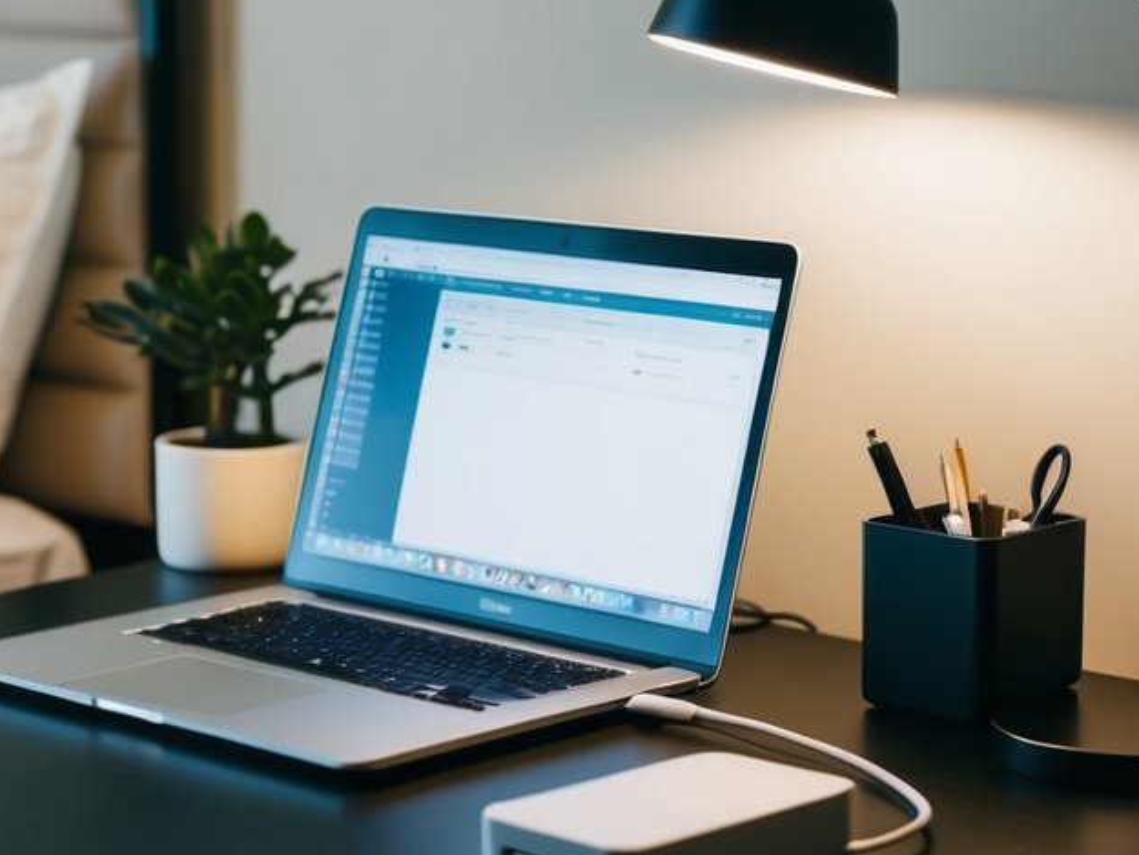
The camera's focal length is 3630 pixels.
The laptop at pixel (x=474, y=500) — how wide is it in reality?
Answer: About 26 centimeters, judging by the image.
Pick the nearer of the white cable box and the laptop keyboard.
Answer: The white cable box is in front.
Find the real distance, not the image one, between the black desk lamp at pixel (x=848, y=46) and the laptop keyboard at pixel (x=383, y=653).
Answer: ~39 centimeters
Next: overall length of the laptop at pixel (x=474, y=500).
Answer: 40 centimeters, roughly.
